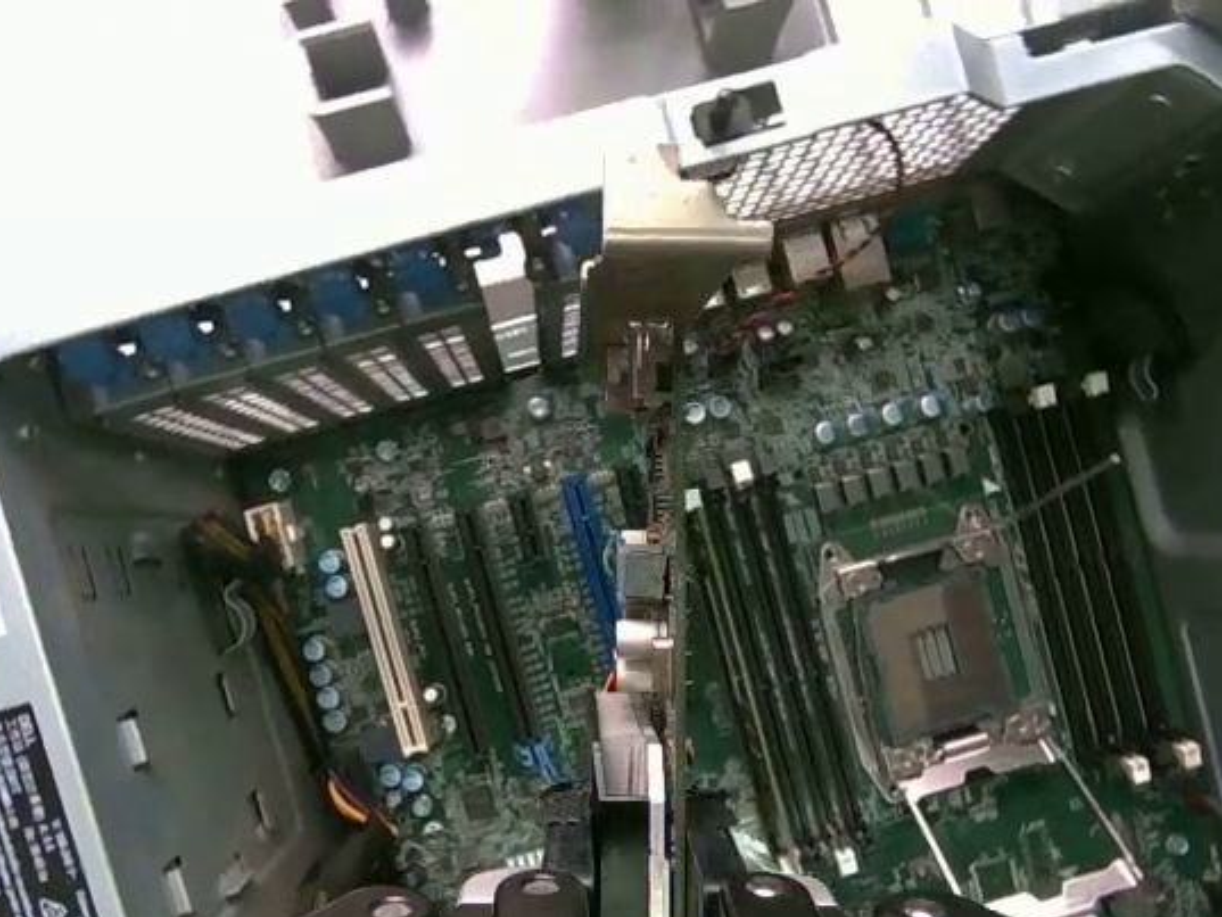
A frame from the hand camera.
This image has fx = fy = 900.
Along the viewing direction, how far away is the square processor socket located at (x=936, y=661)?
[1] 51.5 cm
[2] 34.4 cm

[2] 34.4 cm

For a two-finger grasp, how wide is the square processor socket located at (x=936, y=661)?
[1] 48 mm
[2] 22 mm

[1] 48 mm

